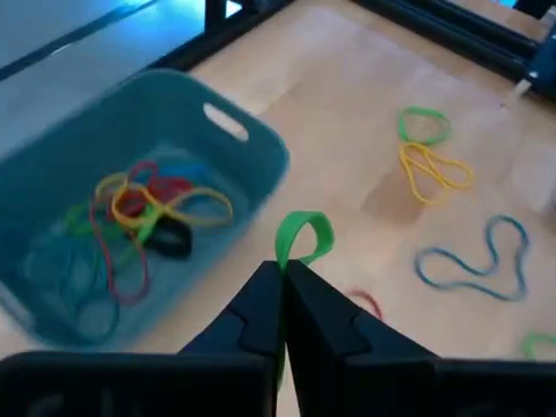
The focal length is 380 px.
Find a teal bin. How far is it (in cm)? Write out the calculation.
Pixel: (36, 266)
Opposite edges: (2, 306), (222, 97)
Apparent size = sqrt((222 - 2)^2 + (306 - 97)^2) = 303 px
Real size ≈ 20.7 cm
Depth = focal length * real size / apparent size = 380 * 20.7 / 303 = 26.0 cm
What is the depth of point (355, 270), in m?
0.317
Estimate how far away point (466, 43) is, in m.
0.488
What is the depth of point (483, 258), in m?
0.334
